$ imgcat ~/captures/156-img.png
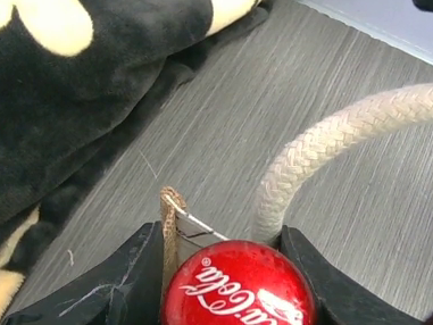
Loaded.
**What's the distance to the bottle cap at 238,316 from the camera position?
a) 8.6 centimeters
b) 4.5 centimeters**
a) 8.6 centimeters

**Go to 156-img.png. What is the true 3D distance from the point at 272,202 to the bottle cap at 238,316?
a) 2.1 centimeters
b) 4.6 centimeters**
b) 4.6 centimeters

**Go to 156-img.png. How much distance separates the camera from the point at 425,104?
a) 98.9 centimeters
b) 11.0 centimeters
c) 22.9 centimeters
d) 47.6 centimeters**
b) 11.0 centimeters

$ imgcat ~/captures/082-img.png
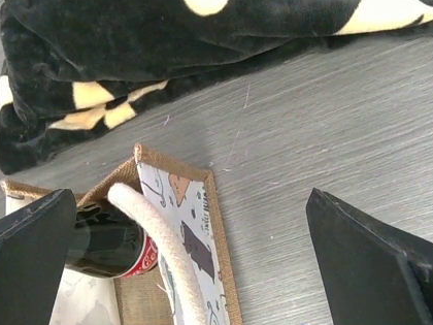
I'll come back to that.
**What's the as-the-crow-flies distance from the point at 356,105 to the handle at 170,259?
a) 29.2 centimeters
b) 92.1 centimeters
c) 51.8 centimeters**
a) 29.2 centimeters

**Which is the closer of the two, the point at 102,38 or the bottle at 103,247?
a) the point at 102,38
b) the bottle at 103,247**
b) the bottle at 103,247

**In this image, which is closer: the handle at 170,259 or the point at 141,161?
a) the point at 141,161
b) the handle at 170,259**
b) the handle at 170,259

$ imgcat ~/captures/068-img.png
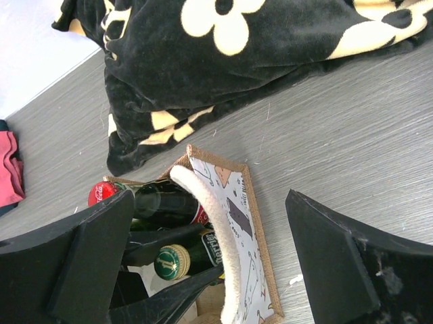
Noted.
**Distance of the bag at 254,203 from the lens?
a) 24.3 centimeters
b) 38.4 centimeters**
b) 38.4 centimeters

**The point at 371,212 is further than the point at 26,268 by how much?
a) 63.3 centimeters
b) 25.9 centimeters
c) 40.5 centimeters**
b) 25.9 centimeters

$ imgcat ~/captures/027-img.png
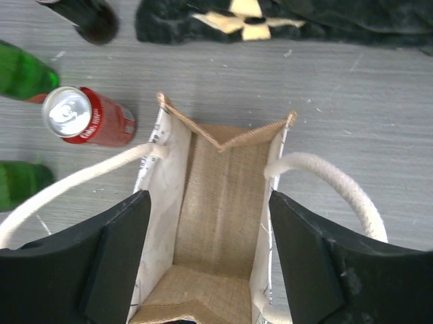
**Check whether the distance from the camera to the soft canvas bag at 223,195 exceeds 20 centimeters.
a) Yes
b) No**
a) Yes

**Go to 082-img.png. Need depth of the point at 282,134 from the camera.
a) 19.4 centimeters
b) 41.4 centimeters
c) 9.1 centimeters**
b) 41.4 centimeters

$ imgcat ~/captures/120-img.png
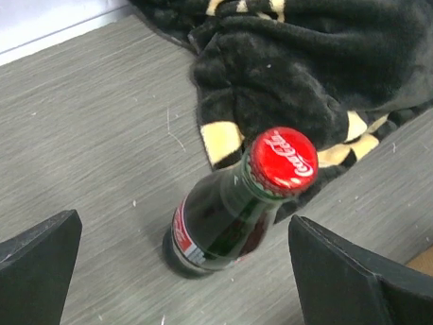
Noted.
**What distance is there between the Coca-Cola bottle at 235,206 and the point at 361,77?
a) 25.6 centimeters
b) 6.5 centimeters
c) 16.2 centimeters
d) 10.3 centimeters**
a) 25.6 centimeters

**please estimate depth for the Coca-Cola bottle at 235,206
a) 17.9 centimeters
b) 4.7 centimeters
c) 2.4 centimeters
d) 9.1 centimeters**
a) 17.9 centimeters

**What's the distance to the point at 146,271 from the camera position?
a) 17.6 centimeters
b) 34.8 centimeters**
b) 34.8 centimeters

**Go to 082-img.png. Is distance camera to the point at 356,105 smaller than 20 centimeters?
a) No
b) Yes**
a) No

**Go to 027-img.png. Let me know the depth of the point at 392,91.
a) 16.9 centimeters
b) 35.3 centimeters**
b) 35.3 centimeters

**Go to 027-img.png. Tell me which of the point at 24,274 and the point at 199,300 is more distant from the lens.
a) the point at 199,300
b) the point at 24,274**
a) the point at 199,300

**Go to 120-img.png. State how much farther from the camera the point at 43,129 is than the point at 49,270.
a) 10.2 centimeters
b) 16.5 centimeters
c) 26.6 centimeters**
c) 26.6 centimeters

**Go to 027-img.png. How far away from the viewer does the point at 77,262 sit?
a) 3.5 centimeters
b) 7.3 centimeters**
b) 7.3 centimeters

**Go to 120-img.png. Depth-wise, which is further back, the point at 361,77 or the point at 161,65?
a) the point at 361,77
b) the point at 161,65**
b) the point at 161,65

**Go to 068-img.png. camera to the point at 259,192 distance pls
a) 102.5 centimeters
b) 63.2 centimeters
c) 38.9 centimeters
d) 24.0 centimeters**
c) 38.9 centimeters

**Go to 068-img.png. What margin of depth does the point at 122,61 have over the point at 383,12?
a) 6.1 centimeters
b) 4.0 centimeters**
a) 6.1 centimeters

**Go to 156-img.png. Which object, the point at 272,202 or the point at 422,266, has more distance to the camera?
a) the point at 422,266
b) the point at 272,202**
a) the point at 422,266

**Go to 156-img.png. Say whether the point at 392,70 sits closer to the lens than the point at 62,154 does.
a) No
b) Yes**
a) No

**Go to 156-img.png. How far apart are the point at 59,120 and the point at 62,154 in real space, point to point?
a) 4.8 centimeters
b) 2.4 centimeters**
b) 2.4 centimeters

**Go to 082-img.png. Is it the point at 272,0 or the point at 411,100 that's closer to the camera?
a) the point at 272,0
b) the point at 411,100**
a) the point at 272,0

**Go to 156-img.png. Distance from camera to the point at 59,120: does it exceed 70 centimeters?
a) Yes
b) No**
b) No

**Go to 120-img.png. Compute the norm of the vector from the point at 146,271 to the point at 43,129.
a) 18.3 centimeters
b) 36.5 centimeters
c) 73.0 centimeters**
a) 18.3 centimeters

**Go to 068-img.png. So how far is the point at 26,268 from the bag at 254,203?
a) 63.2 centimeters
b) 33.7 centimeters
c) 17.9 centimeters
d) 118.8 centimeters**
b) 33.7 centimeters

